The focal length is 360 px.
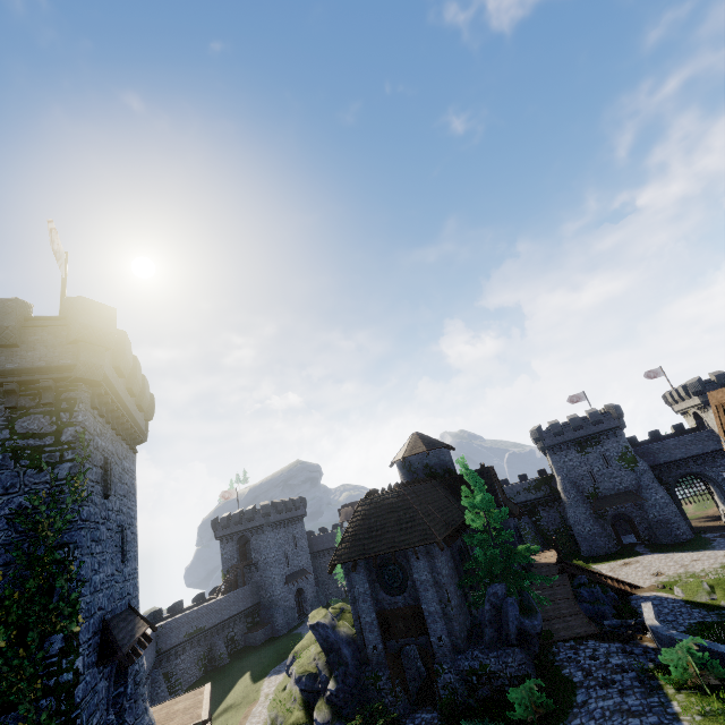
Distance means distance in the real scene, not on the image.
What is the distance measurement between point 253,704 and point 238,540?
27.3 meters

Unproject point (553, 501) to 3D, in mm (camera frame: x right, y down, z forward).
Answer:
(27743, 20169, 52688)

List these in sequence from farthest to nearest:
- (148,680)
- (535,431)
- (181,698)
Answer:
(535,431), (148,680), (181,698)

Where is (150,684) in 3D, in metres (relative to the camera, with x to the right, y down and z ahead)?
(-21.09, 32.01, 36.00)

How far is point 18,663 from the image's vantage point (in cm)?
998

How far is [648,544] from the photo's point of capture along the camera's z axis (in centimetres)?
4456

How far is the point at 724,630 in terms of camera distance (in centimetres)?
1916

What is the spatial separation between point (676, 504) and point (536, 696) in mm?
46834

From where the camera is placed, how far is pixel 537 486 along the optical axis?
5353 cm

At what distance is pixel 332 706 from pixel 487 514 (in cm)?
1320

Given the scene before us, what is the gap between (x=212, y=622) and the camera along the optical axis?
44.8m

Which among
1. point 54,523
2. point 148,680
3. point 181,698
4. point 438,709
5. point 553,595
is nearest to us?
point 54,523

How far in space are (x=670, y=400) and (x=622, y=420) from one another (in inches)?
464

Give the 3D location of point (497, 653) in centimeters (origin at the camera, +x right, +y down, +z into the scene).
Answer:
(662, 1422, 1773)

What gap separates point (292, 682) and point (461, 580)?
40.7 ft

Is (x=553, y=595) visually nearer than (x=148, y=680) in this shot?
Yes

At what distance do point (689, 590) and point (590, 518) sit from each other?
25.2 metres

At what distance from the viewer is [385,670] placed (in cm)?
1948

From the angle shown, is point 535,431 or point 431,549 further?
point 535,431

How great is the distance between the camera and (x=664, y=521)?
44312mm

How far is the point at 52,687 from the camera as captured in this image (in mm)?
10102

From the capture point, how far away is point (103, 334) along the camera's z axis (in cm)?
1422
